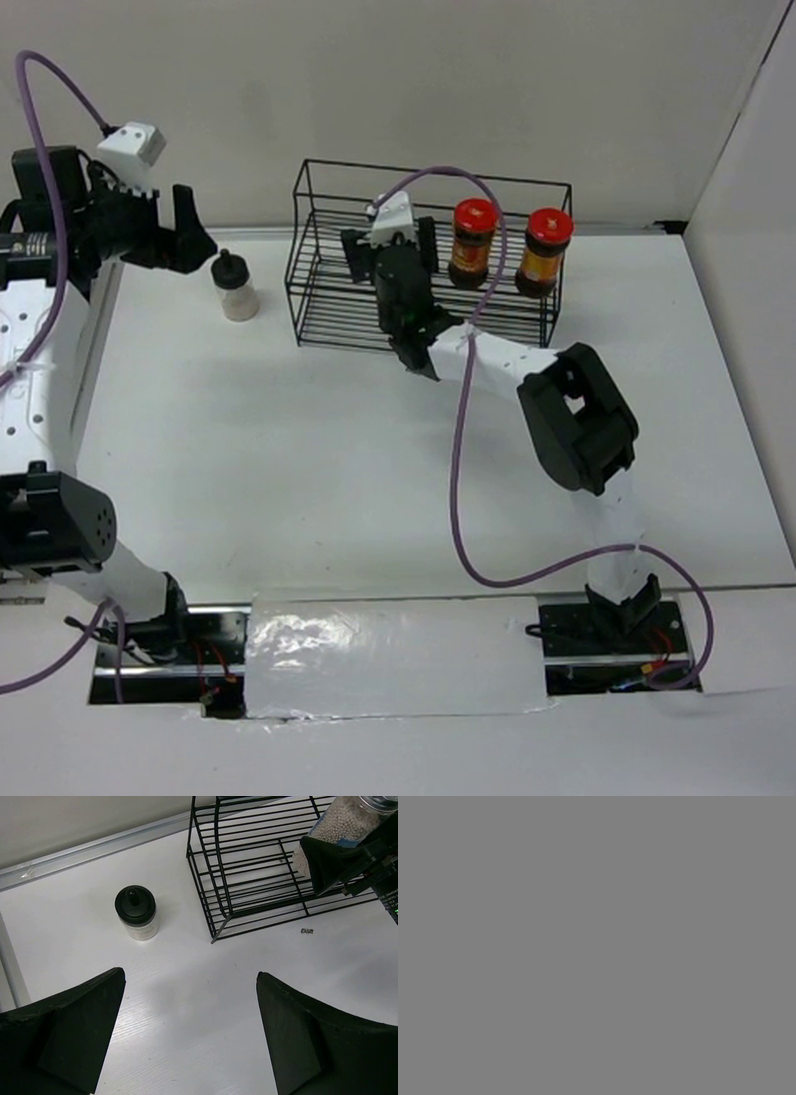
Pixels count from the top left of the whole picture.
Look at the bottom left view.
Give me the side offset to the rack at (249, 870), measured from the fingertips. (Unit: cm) 11 cm right.
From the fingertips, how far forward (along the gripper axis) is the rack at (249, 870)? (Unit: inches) ~15 in.
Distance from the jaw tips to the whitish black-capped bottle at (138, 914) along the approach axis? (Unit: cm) ~19 cm.
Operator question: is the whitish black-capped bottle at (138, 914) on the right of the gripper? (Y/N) N.
